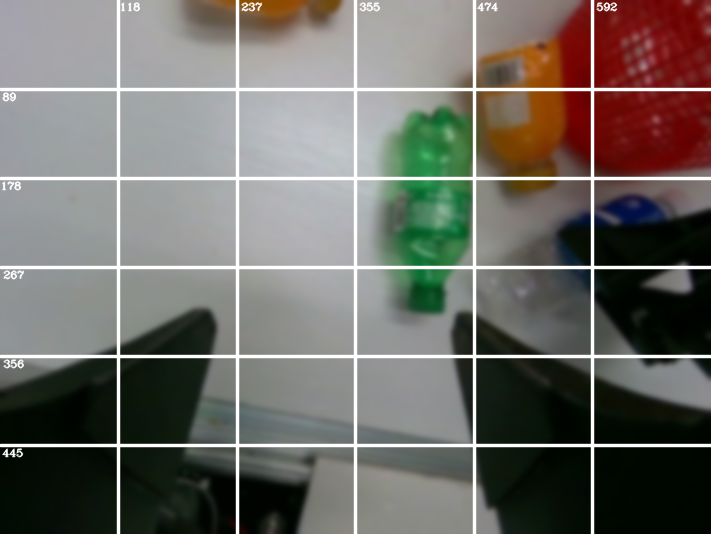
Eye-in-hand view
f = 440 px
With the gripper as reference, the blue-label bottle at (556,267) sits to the right.
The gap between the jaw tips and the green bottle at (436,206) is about 7.8 inches.
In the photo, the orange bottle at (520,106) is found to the right of the gripper.
